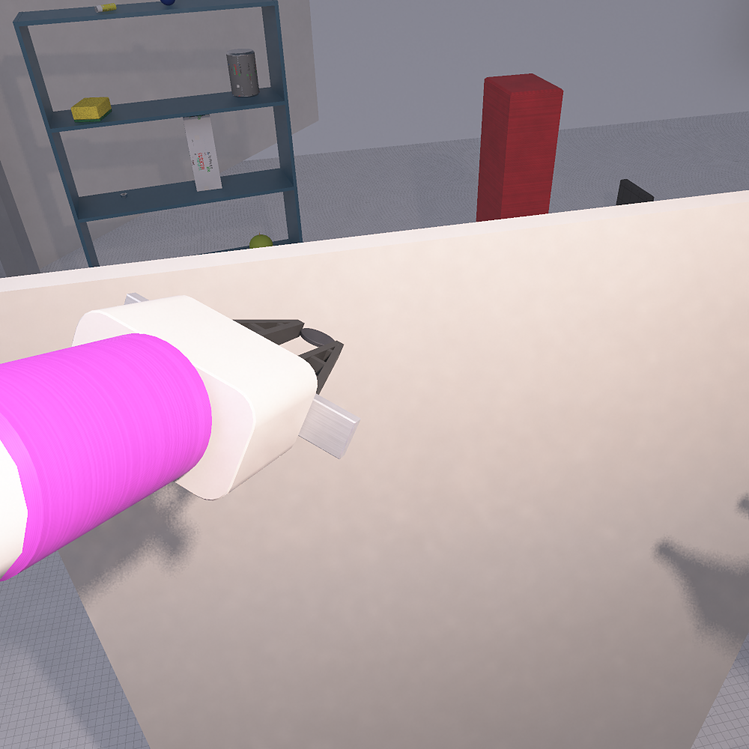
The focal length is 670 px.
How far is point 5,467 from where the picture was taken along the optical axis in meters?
0.136

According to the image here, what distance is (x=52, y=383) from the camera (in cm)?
15.7

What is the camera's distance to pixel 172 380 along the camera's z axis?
0.189m

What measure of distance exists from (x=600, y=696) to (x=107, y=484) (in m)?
0.898

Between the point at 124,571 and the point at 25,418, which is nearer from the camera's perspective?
the point at 25,418

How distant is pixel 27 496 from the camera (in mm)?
140

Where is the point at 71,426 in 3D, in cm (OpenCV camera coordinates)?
(-6.9, 1.2, 15.2)

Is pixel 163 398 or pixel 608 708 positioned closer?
pixel 163 398

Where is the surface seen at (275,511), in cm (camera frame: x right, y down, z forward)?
(-8.4, 11.5, 56.6)

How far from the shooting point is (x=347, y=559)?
2.038 ft

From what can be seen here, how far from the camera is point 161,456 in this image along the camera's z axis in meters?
0.180

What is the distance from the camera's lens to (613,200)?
3571mm

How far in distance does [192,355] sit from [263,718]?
666 mm

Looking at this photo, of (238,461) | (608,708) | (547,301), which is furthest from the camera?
(608,708)

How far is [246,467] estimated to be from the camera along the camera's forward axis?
0.213 meters

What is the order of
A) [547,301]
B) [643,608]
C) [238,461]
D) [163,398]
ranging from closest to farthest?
[163,398] → [238,461] → [547,301] → [643,608]

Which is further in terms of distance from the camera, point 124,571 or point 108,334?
point 124,571

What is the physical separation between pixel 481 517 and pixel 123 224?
3.357 m

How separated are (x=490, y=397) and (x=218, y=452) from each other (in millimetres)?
365

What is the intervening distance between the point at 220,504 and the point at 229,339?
1.140 feet

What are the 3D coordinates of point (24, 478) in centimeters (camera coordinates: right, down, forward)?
(-7.3, 2.2, 14.0)

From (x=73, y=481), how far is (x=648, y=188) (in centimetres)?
401.8

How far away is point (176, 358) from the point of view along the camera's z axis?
0.196 m
